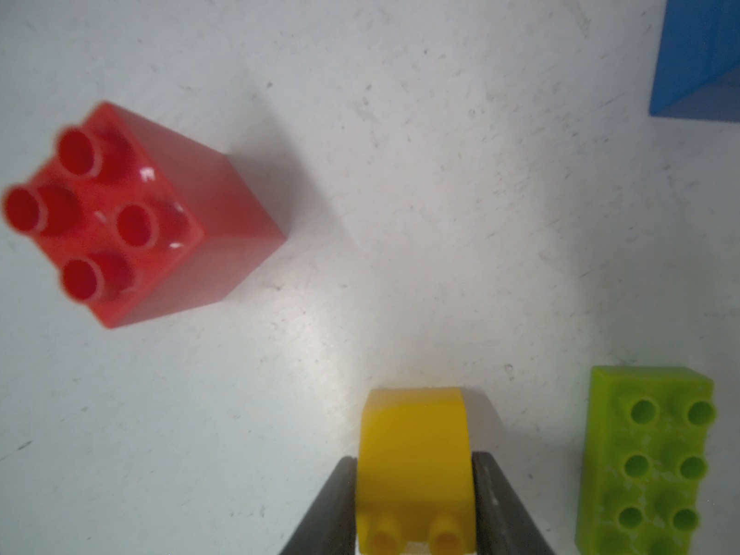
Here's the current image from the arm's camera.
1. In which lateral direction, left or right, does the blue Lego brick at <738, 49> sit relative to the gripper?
Right
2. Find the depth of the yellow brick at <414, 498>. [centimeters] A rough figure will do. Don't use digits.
Eight centimetres
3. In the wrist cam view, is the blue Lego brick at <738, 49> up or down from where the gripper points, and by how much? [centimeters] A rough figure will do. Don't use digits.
Up by ten centimetres
